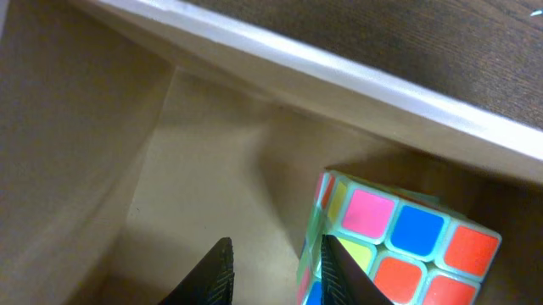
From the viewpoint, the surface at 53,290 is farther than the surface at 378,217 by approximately 2.2 cm.
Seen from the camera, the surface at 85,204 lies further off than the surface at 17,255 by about 2.6 cm.
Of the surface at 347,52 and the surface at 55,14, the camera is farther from the surface at 347,52.
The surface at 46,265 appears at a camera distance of 11.3 cm.
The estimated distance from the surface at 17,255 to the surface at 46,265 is 2.0 cm.
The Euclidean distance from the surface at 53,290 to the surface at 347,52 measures 18.5 cm.
